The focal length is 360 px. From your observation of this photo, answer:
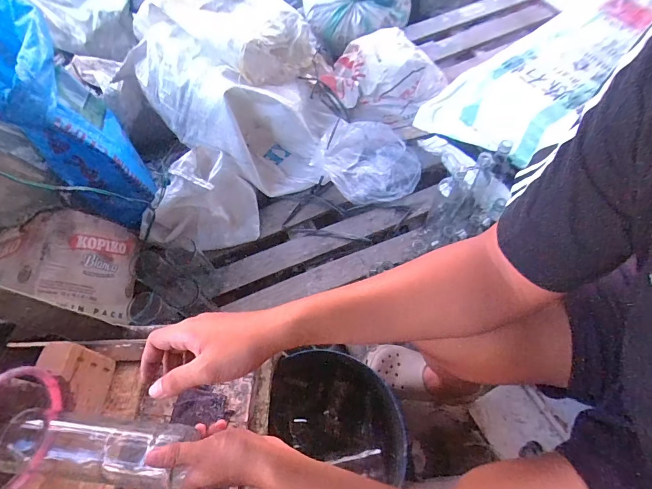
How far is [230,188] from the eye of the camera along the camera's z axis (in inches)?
40.83

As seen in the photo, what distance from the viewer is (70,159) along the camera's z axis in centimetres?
82.2

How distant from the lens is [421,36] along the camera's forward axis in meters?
1.402

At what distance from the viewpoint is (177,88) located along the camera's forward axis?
1068 millimetres

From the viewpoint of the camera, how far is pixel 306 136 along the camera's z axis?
1.127 metres

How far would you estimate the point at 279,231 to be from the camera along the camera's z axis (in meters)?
1.074

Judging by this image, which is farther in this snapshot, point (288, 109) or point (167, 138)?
point (167, 138)

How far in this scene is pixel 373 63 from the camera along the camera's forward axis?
1.123 m

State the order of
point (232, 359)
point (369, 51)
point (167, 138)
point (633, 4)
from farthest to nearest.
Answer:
point (167, 138)
point (369, 51)
point (633, 4)
point (232, 359)

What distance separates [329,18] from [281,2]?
0.400 metres

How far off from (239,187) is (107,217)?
352 mm

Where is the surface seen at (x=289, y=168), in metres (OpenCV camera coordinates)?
(-0.118, -0.251, 1.178)

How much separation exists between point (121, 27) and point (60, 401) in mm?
1706

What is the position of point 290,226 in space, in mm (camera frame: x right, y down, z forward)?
(-106, -56, 1082)

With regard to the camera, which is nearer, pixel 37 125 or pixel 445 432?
pixel 37 125

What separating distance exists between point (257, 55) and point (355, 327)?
938 millimetres

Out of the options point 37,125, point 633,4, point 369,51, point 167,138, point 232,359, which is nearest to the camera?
point 232,359

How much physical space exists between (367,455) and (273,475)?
0.341 m

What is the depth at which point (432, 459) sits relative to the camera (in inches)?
34.39

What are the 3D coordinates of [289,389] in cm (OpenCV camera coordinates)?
(-7.2, 29.1, 72.2)

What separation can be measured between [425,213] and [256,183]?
1.703 feet

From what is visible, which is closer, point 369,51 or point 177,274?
point 177,274

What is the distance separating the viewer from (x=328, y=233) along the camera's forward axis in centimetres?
107.0
